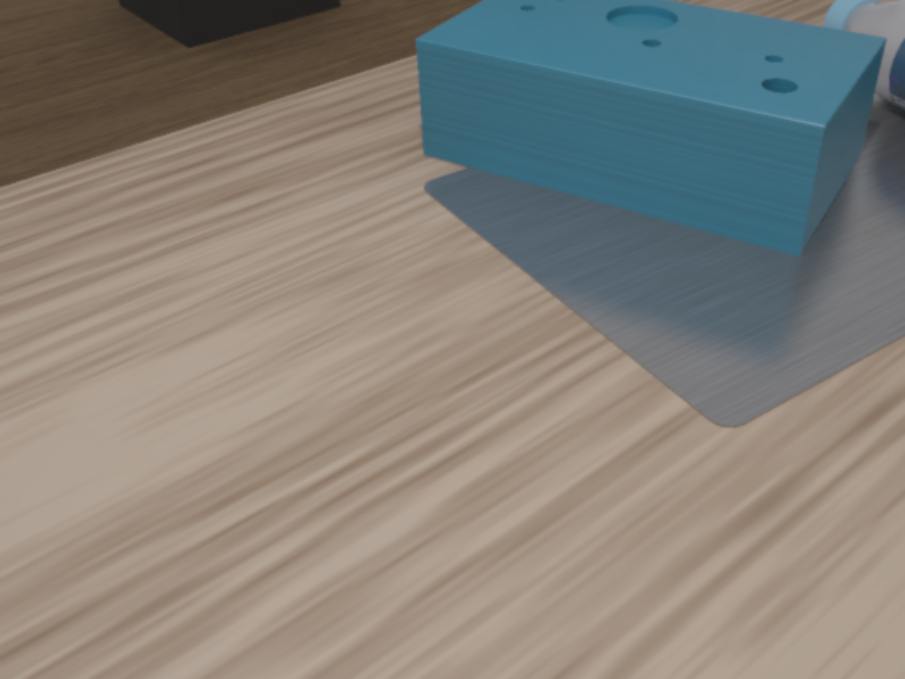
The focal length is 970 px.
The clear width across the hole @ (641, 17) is 3 cm.
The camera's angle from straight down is 52 deg.
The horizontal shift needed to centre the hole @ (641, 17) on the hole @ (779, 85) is 9 cm.
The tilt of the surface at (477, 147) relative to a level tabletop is 90 deg.
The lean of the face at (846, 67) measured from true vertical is 90 deg.
